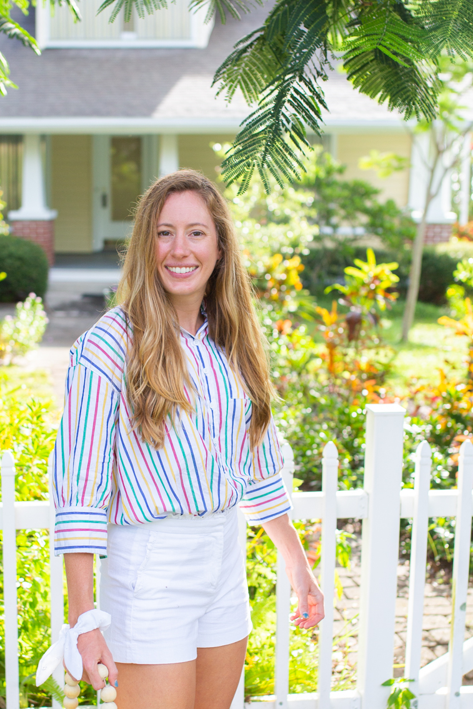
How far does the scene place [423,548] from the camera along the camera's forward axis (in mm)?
3592

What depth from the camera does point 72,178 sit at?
75.6 feet

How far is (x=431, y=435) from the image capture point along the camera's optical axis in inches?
248

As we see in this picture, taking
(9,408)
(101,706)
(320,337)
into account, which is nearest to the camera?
(101,706)

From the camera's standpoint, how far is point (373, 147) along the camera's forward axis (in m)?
21.4

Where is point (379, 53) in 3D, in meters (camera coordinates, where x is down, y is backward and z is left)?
(-0.68, -2.49, -0.32)

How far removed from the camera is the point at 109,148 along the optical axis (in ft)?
75.5

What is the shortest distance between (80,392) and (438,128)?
12.4 metres

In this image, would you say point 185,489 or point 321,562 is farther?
point 321,562

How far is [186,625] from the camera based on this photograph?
2349 millimetres

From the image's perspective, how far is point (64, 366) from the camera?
1157 cm

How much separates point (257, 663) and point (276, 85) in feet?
7.13

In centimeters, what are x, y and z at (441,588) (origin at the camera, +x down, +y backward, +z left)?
(120, -549, -105)

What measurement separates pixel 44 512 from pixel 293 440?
10.3ft

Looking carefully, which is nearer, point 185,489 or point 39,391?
point 185,489

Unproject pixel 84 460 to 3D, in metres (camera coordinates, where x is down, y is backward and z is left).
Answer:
(0.23, -2.28, 0.33)

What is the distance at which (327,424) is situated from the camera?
6510 millimetres

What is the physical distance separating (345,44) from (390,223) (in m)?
13.7

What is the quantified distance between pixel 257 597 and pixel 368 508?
0.80 meters

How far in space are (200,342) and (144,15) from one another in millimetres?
1164

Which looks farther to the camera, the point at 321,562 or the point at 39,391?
the point at 39,391

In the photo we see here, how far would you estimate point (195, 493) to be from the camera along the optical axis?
2.36 metres

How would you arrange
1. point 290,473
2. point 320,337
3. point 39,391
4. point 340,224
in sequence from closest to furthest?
point 290,473
point 39,391
point 320,337
point 340,224
